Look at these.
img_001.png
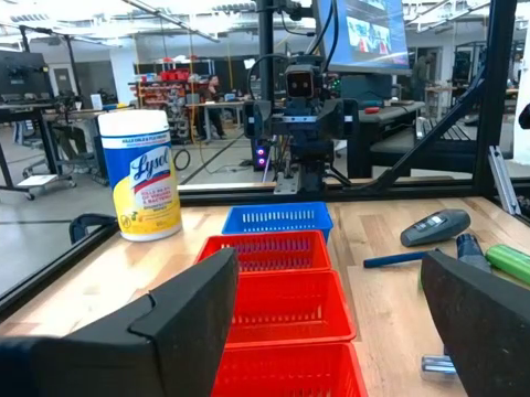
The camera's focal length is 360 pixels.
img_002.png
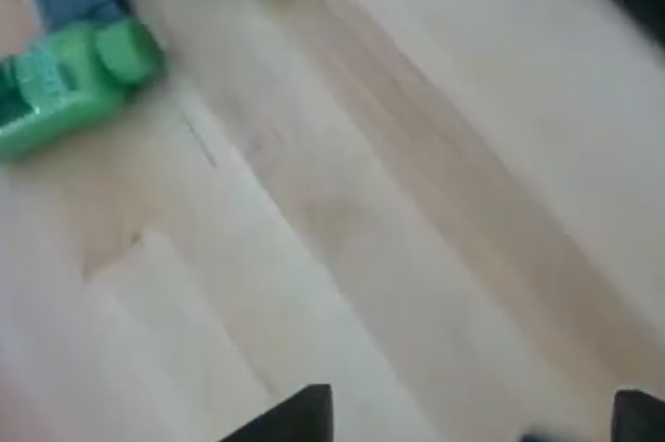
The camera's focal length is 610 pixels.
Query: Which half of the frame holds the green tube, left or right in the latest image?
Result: left
